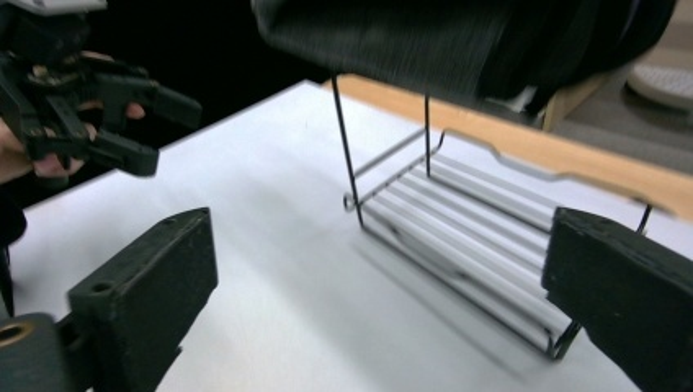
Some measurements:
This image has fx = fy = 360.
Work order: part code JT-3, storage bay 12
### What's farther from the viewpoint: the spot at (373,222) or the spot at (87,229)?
spot at (87,229)

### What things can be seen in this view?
A wire rack, a white tabletop, black gripper jaws, a large dark item, a wooden strip, and a hand near a black device are in view.

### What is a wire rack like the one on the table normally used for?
Holding or storing items

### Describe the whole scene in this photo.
A dark wire rack with parallel bars stands on a white tabletop with a wooden strip behind it, and a large dark item hangs over it at the top. Two black gripper jaws reach in from the left and right edges. At the upper left, a hand is near another black mechanical device.

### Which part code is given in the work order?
The part code given is JT-3.

